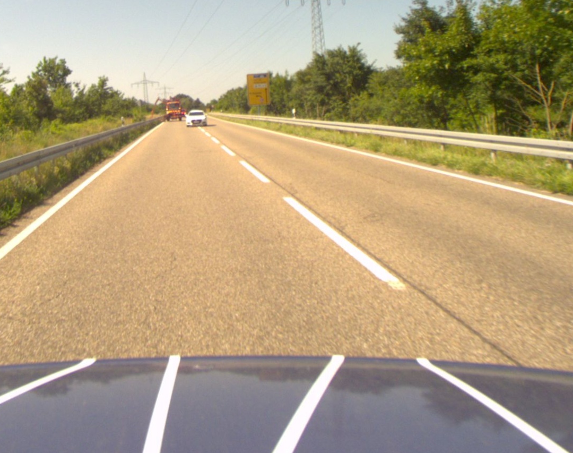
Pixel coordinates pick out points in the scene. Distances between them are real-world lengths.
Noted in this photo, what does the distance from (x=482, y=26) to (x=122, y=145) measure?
18.0 m

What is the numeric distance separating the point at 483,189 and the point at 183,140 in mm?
16737

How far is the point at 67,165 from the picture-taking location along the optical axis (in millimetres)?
11656

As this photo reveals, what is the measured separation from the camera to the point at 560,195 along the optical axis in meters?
8.75

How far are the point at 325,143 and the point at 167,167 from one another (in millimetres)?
8796

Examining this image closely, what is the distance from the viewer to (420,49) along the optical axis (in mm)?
24679

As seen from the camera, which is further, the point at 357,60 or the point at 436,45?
the point at 357,60

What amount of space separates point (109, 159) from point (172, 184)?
228 inches

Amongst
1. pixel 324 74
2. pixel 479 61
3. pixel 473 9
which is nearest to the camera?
pixel 479 61

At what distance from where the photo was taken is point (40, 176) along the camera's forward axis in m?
9.43

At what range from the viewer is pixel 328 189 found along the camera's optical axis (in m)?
10.2

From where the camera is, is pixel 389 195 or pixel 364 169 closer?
pixel 389 195

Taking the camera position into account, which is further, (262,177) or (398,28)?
(398,28)

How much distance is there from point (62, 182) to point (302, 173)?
572 cm

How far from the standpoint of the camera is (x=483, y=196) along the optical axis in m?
9.62

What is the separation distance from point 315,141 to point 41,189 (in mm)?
14542

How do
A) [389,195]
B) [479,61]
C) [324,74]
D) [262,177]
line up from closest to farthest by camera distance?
1. [389,195]
2. [262,177]
3. [479,61]
4. [324,74]

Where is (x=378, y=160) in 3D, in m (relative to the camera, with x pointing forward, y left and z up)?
(14.65, -2.48, 1.93)

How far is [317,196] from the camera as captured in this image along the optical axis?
9.40m

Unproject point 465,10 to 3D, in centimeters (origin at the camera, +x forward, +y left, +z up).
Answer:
(2257, -793, 970)

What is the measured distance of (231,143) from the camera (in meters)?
21.6

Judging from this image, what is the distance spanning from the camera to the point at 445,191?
988 cm

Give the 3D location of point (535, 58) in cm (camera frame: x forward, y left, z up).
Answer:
(2106, -969, 685)
